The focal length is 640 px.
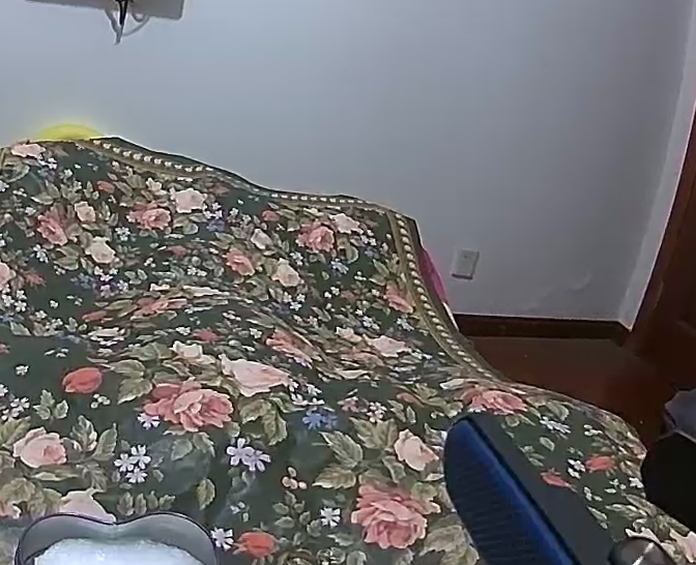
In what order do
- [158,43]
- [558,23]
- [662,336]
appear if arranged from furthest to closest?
[662,336] → [558,23] → [158,43]

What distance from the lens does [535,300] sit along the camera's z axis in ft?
7.544

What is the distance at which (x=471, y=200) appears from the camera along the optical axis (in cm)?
201.6

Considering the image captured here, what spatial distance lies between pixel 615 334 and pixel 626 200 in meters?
0.554

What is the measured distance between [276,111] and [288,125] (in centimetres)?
5.4

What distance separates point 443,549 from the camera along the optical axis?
0.370 metres

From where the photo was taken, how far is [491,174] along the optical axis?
6.573 feet

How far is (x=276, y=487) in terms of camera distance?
39.1 centimetres

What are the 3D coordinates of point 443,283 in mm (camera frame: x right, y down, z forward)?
(320, 4, 2105)

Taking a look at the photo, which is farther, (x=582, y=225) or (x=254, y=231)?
(x=582, y=225)

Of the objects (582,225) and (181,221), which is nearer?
(181,221)

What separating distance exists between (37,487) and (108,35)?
1416 mm

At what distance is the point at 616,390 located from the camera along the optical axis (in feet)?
6.884

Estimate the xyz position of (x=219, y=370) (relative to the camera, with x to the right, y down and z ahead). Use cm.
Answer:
(-9.7, 6.8, 48.0)

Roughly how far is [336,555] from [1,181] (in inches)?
25.59

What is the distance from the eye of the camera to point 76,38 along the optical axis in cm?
142.4

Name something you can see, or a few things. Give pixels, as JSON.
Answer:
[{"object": "flowered cloth", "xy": [174, 317]}]

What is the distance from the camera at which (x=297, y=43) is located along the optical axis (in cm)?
162.9
